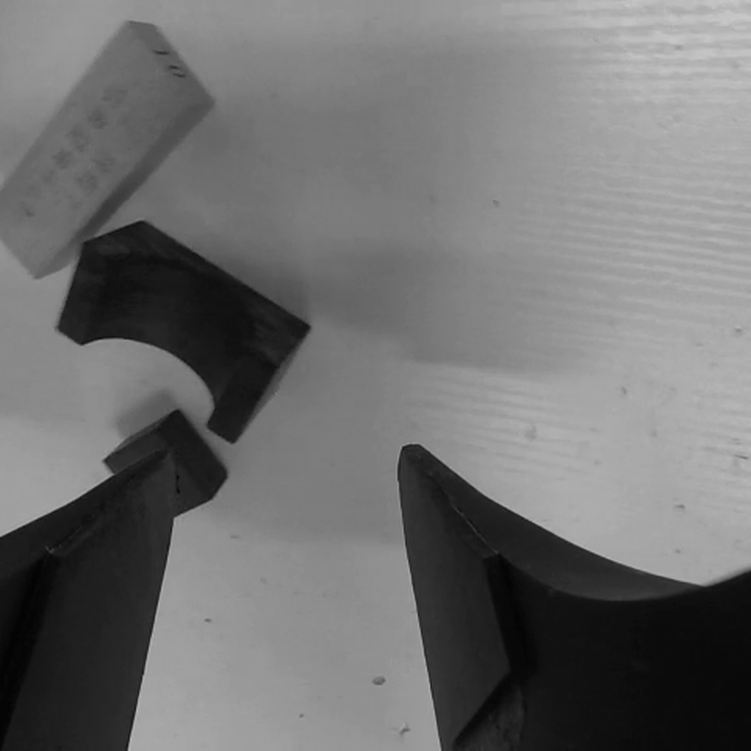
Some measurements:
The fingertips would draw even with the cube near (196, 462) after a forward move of 3 cm.
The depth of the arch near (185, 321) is 17 cm.
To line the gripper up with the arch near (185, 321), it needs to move 3 cm to the left.
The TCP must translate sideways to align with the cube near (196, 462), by 3 cm to the left.
